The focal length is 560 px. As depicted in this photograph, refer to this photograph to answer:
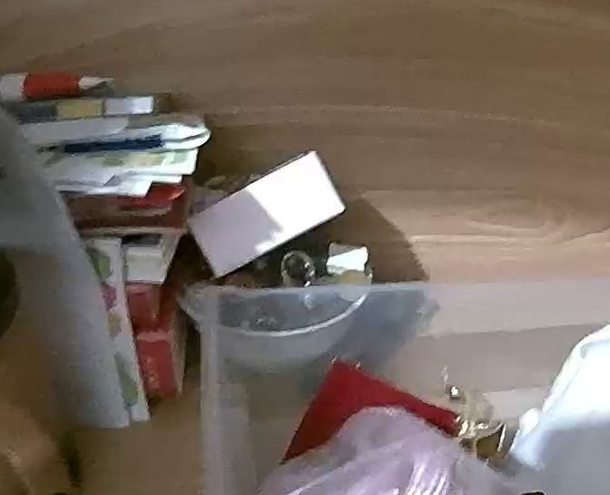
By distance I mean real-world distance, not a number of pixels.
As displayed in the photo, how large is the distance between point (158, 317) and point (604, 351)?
202 mm

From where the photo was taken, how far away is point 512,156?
347mm

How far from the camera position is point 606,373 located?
0.617ft

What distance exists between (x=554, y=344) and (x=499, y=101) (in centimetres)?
15.1

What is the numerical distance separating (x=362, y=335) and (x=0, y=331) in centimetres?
16.8

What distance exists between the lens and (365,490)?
0.128m

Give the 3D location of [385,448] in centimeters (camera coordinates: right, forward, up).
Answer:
(2.2, 14.5, -5.4)

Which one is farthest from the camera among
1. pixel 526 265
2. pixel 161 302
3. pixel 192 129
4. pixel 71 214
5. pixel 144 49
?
pixel 526 265

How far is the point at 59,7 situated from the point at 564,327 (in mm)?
331

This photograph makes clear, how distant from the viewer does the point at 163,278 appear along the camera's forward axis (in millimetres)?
243

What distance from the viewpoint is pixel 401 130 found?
33.4cm

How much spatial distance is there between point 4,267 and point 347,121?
8.17 inches

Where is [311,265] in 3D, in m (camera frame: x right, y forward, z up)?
(0.003, 0.287, -0.009)

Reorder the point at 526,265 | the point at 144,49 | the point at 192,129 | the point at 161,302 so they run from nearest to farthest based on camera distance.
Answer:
the point at 192,129 → the point at 161,302 → the point at 144,49 → the point at 526,265

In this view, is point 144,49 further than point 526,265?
No

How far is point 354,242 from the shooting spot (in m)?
0.365

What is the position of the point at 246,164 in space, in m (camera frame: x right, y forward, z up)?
(-0.034, 0.333, 0.050)

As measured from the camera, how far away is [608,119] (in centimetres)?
33.8

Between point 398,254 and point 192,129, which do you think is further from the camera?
point 398,254

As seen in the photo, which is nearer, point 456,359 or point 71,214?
point 71,214

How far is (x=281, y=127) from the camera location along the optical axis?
325mm

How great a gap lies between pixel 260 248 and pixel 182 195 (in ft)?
0.161

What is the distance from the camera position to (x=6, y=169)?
0.567 ft
